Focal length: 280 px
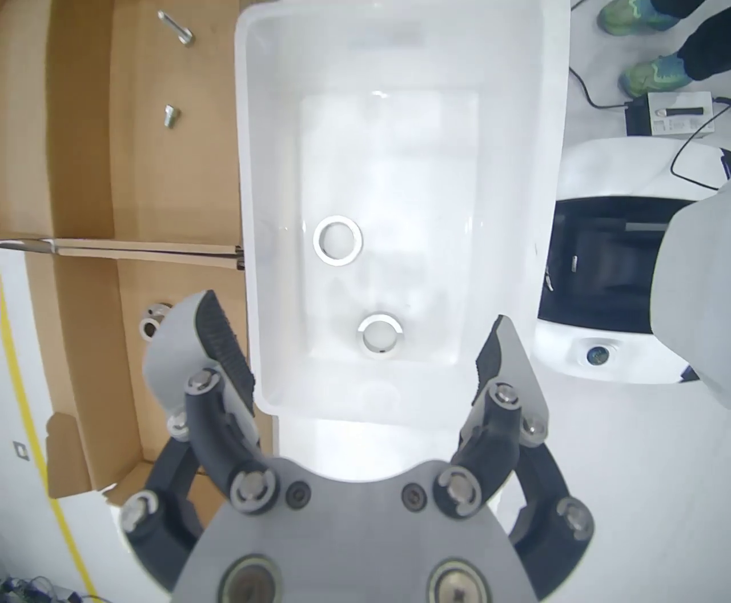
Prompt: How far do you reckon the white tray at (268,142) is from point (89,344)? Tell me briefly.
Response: About 31.4 cm.

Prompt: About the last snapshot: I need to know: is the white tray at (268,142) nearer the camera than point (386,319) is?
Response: yes

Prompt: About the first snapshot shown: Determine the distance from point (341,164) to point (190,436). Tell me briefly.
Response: Around 26.5 cm.

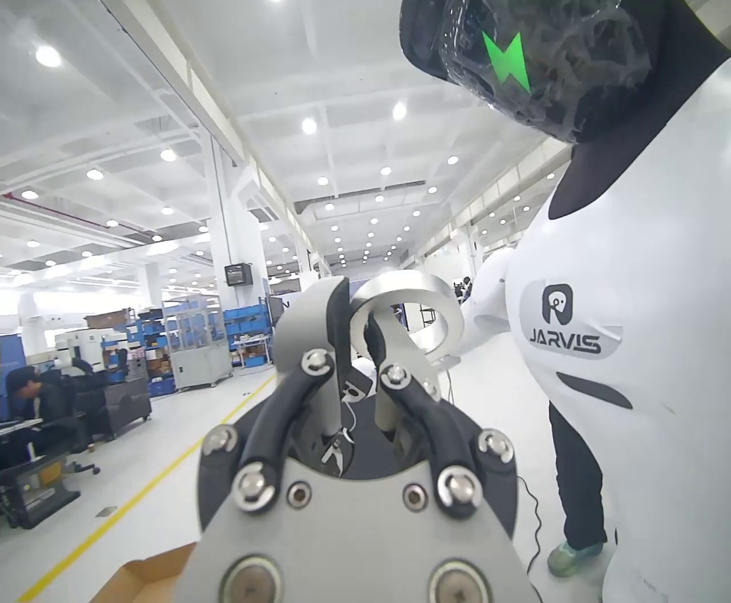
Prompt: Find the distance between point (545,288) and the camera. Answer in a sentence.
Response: Its depth is about 22.4 cm.

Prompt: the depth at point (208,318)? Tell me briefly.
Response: Close to 569.8 cm.

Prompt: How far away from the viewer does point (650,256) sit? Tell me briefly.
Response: 14.7 cm.

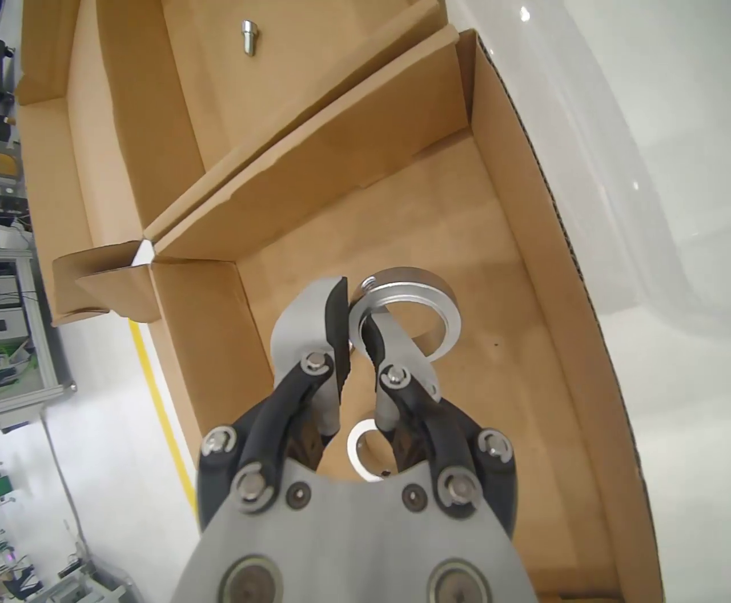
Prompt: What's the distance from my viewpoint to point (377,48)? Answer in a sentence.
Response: It's 10.2 cm away.

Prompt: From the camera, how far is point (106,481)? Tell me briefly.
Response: 202.0 cm, roughly.

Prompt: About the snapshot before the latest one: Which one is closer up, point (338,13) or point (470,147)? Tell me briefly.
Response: Point (338,13), it seems.

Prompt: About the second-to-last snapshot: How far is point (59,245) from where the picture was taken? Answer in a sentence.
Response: I'd estimate 628.7 cm.

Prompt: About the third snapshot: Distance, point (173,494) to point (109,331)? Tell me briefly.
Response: Just about 110.1 cm.

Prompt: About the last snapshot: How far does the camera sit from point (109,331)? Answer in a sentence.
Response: I'd say 167.8 cm.

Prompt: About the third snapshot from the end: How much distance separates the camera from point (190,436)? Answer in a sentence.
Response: Point (190,436) sits about 7.0 cm away.

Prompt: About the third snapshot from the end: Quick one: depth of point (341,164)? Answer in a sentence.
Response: The depth is 26.8 cm.

